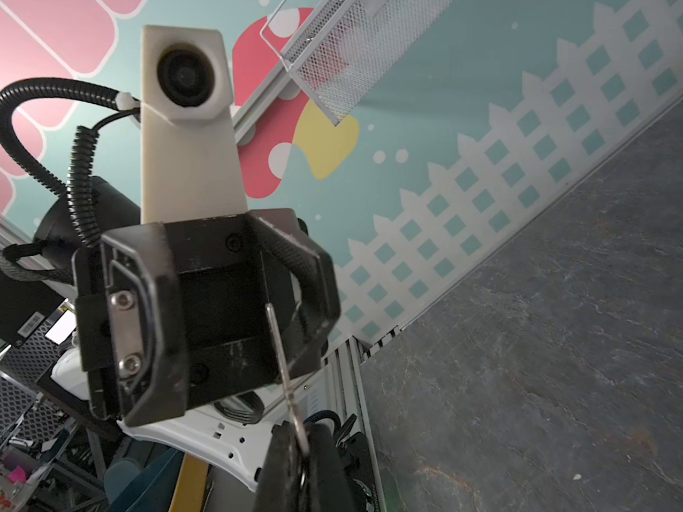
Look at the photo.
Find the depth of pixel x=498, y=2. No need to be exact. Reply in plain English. About 54 cm.
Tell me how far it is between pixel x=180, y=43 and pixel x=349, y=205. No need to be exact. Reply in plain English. Just about 51 cm.
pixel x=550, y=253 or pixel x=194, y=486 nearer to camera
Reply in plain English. Closer: pixel x=550, y=253
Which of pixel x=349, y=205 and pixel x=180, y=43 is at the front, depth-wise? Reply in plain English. It's pixel x=180, y=43.
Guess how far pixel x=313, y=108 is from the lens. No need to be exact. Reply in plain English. The depth is 56 cm.
